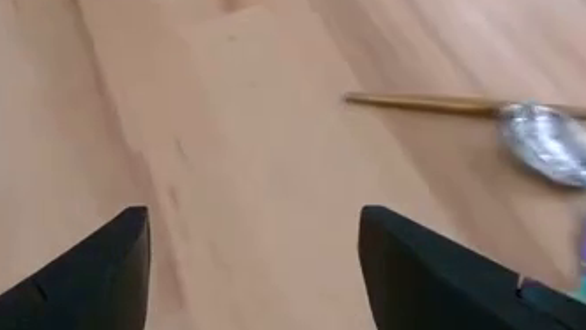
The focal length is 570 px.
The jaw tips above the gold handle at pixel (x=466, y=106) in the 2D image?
No.
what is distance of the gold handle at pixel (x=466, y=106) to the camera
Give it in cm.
Approximately 26.6cm.
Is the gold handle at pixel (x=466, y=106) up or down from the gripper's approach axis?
Down.
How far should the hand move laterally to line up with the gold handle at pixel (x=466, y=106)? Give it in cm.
Right by 10.9cm.
